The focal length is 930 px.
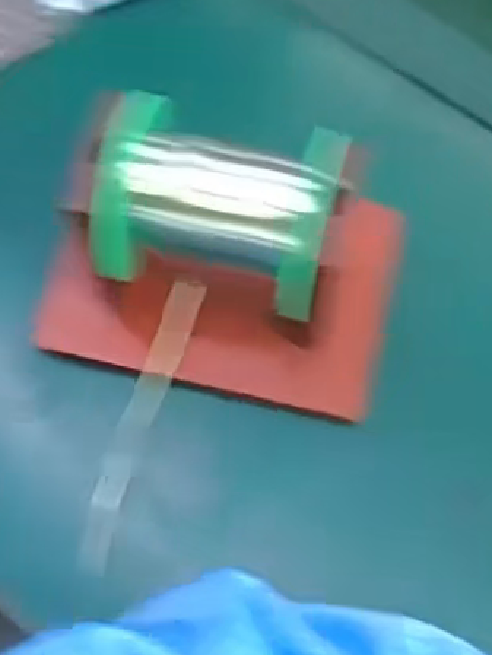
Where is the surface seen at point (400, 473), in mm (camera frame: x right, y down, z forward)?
(83, 79, 497)

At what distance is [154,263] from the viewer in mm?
375

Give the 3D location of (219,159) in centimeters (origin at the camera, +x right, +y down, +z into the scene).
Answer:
(-0.9, -5.8, 32.5)

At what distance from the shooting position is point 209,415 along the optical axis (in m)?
0.381

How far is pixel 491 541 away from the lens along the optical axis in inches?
18.40

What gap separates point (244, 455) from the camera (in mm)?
390

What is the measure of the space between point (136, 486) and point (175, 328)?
6.4 cm

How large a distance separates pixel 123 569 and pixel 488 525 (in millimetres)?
204

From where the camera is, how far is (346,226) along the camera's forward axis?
40.0 cm

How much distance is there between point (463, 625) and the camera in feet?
1.519

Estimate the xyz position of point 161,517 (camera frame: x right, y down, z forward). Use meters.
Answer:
(-0.034, 0.076, 0.370)

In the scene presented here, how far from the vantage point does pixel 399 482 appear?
497mm

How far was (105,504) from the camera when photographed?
0.360 meters

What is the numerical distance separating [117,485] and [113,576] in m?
0.035

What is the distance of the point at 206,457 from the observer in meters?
0.381

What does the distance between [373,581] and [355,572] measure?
10 mm

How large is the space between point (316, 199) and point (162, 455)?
0.408ft
